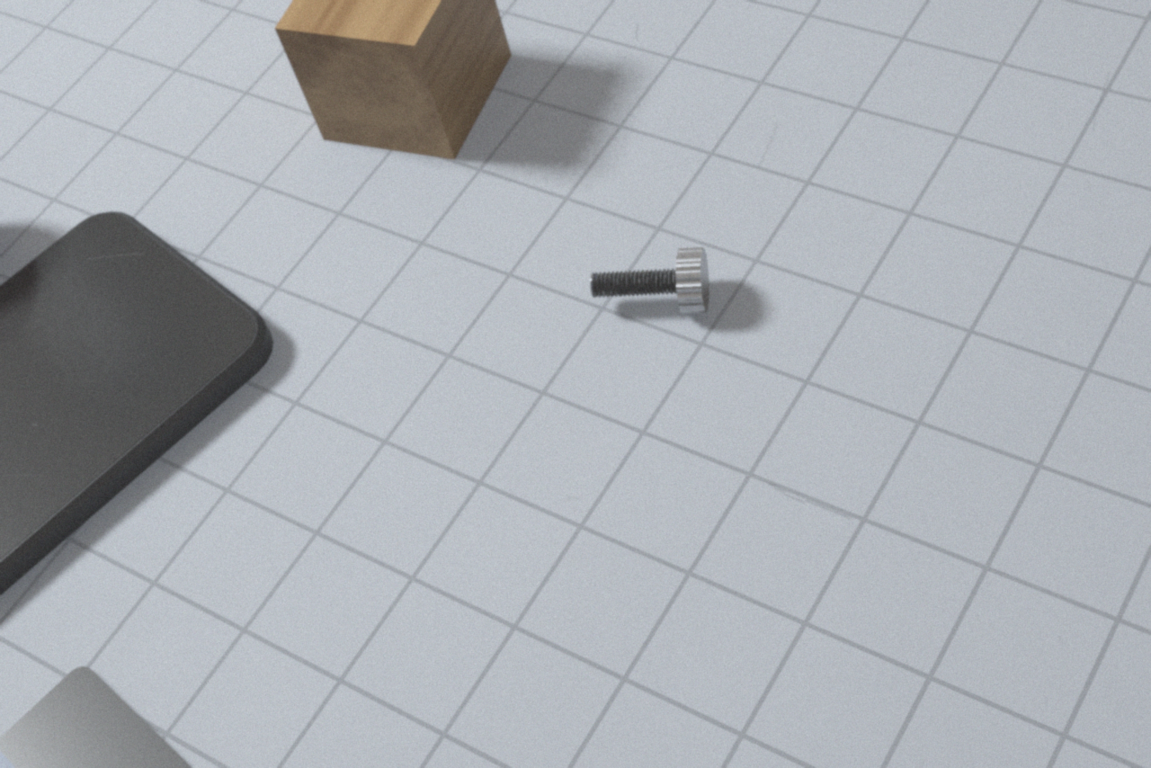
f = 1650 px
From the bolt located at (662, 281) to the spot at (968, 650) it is 106 mm.
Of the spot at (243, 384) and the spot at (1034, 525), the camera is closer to the spot at (1034, 525).
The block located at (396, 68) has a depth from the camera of 390 mm.
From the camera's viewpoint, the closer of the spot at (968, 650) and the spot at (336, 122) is the spot at (968, 650).
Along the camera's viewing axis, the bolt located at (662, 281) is 363 mm out.
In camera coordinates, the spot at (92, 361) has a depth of 382 mm.
